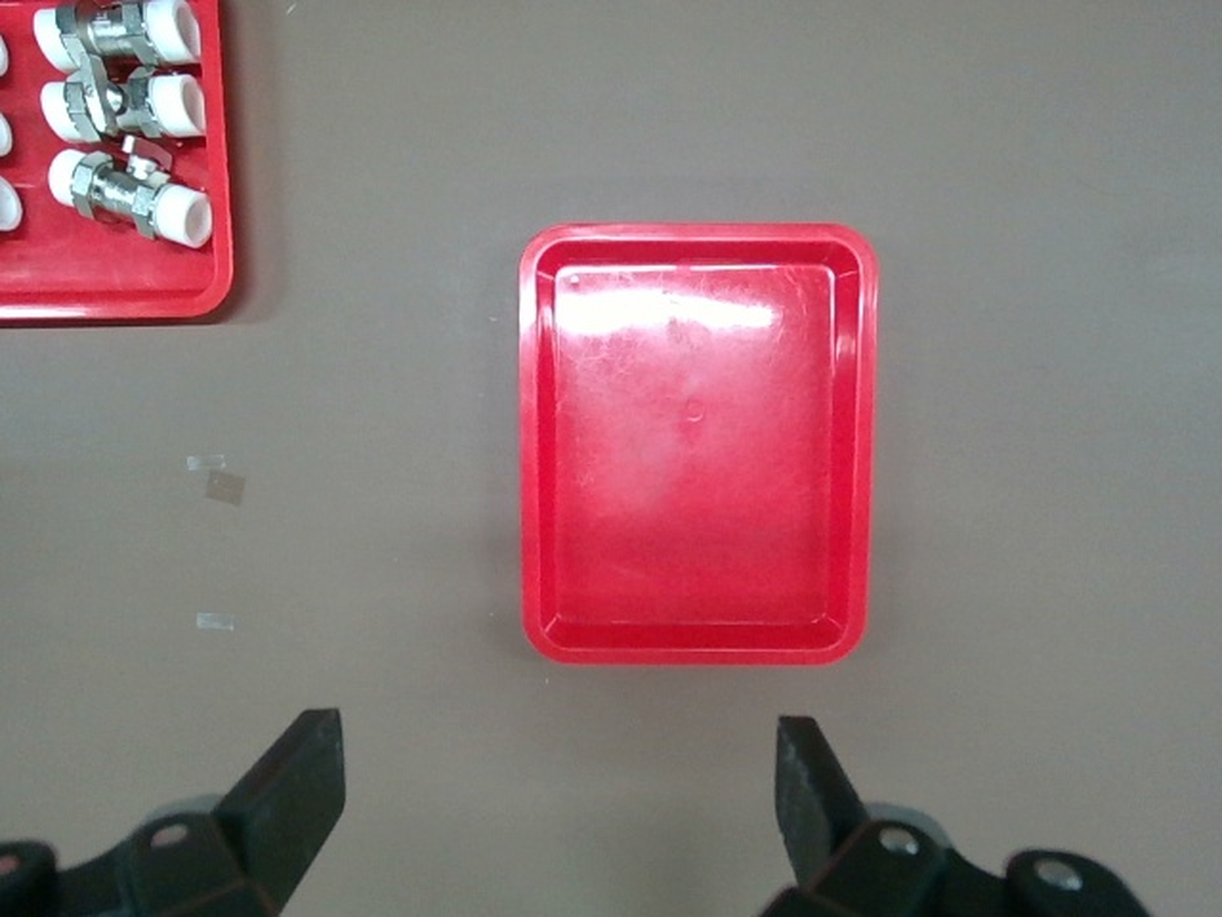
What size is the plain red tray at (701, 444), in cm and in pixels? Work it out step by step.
Actual size ~ 32.8 cm
Edges: (697, 226), (697, 663)
Apparent size = 663 - 226 = 437 px
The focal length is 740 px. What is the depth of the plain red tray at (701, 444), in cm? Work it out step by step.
Depth = focal length * actual size / apparent size = 740 * 32.8 / 437 = 55.5 cm
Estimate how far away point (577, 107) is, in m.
0.560
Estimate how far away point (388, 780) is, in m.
0.616
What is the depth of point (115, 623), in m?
0.606
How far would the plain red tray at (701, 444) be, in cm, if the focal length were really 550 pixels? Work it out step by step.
Depth = focal length * actual size / apparent size = 550 * 32.8 / 437 = 41.3 cm
